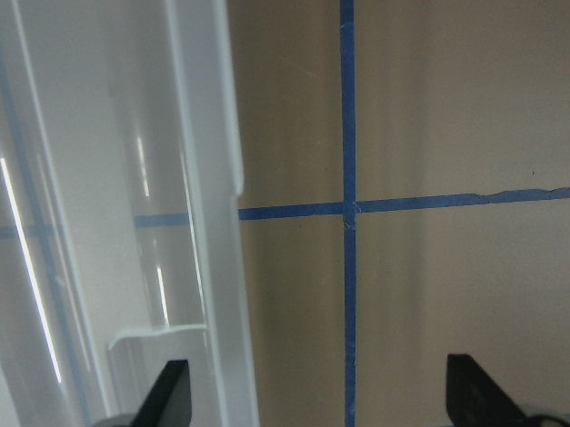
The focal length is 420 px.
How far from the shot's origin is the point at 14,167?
313 millimetres

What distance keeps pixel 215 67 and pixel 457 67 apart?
0.18 m

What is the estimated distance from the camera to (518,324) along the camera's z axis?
1.262 feet

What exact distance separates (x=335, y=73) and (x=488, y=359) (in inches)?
11.68

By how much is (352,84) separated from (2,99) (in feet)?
0.82

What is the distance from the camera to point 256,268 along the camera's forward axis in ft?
1.15

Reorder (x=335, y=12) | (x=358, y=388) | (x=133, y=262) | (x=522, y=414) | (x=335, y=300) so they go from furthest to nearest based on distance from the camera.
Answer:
(x=358, y=388) > (x=335, y=300) > (x=133, y=262) > (x=335, y=12) > (x=522, y=414)

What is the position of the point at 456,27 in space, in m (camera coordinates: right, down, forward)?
(0.123, -0.134, 0.304)

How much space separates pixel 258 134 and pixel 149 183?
0.300 ft

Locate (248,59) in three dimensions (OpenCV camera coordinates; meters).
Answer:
(-0.026, -0.110, 0.302)

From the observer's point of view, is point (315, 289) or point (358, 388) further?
point (358, 388)

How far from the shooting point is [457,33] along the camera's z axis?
0.30 metres

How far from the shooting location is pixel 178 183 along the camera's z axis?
0.33 metres

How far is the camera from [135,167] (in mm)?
320

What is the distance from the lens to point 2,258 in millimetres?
333

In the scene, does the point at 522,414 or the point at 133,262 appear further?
the point at 133,262

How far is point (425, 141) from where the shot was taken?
0.33 m

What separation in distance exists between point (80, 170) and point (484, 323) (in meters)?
0.36

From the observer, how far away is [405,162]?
0.33 m

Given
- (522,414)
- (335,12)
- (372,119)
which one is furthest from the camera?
(372,119)

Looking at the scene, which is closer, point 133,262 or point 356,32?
point 356,32

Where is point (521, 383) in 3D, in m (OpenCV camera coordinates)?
(0.228, 0.165, 0.406)

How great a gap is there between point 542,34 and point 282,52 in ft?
0.63
